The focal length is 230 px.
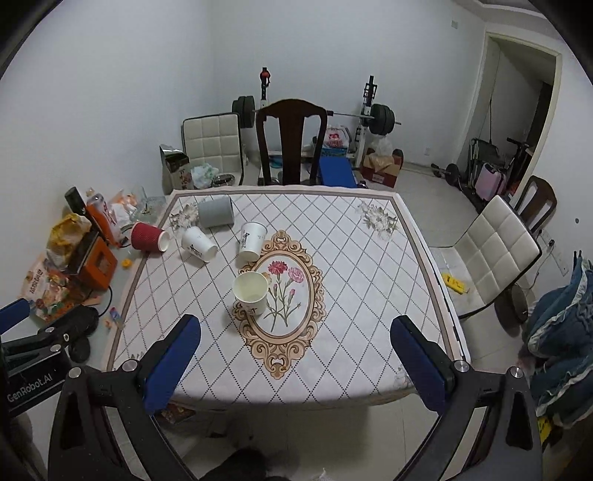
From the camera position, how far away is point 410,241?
0.669m

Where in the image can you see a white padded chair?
(493, 251)

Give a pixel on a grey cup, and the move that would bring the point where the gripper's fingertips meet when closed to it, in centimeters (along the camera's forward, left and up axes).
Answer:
(217,212), offset (50.2, 22.6, 15.0)

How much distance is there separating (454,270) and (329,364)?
0.915m

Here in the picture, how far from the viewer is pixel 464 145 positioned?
84.02 inches

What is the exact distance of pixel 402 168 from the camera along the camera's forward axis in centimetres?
249.8

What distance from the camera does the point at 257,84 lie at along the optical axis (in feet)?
5.929

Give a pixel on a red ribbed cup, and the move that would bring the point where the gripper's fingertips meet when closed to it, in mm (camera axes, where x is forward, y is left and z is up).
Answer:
[149, 236], offset (432, 417, 78)

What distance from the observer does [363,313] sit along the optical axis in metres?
0.507

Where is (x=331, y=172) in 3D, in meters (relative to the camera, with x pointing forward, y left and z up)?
(1.830, -0.305, 0.660)

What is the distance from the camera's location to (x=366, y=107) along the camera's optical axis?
1.797m

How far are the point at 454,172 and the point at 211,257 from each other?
3.024m

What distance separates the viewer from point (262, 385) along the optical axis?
0.395 metres

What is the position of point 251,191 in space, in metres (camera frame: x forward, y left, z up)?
(0.803, 0.157, 0.218)

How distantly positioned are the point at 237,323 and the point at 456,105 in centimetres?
312.4

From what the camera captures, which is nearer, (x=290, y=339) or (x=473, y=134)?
(x=290, y=339)

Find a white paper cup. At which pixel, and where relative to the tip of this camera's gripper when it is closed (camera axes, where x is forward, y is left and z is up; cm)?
(251, 292), offset (34.1, 9.1, -5.0)

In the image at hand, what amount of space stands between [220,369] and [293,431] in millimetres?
730

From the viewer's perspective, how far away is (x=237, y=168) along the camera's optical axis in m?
1.451

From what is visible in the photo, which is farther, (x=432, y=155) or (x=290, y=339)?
(x=432, y=155)

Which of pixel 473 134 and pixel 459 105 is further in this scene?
pixel 473 134
